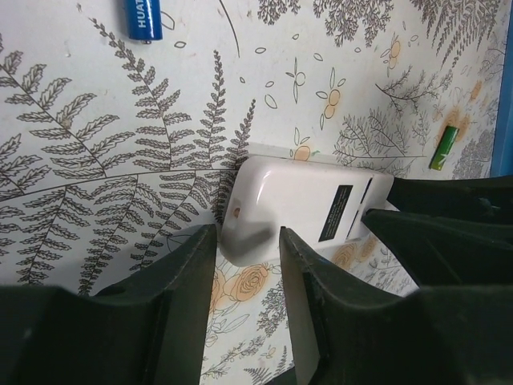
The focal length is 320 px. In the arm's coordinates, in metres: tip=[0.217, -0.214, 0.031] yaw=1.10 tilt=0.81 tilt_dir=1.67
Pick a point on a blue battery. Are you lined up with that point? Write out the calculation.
Blue battery: at (143, 12)
Where the gripper would land if lowered vertically: (247, 233)
Offset right in the picture ≈ -0.036 m
Offset up in the picture ≈ 0.091 m
Picture right, in the arm's axes = (cos(yaw), sin(yaw)) = (cos(1.10), sin(1.10)) = (0.454, 0.891)
Picture up, in the arm's axes = (-sin(yaw), cos(yaw)) = (-0.891, 0.454)
Move = offset right * picture right + offset up * picture up = -0.036 * (0.454, 0.891) + 0.091 * (-0.891, 0.454) = (-0.097, 0.009) m
Target = tip + move = (0.217, -0.214) + (-0.097, 0.009) = (0.120, -0.205) m
Length of the move = sqrt((-0.097)^2 + 0.009^2) = 0.097 m
Lined up (within 0.02 m)? 0.097 >= 0.02, so no
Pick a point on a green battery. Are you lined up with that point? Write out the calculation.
Green battery: at (450, 135)
Where the gripper would land if lowered vertically: (247, 233)
Offset right in the picture ≈ 0.255 m
Offset up in the picture ≈ 0.000 m
Picture right, in the arm's axes = (cos(yaw), sin(yaw)) = (cos(1.10), sin(1.10)) = (0.454, 0.891)
Picture up, in the arm's axes = (-sin(yaw), cos(yaw)) = (-0.891, 0.454)
Move = offset right * picture right + offset up * picture up = 0.255 * (0.454, 0.891) + 0.000 * (-0.891, 0.454) = (0.116, 0.227) m
Target = tip + move = (0.217, -0.214) + (0.116, 0.227) = (0.333, 0.013) m
Length of the move = sqrt(0.116^2 + 0.227^2) = 0.255 m
Lined up (within 0.02 m)? 0.255 >= 0.02, so no
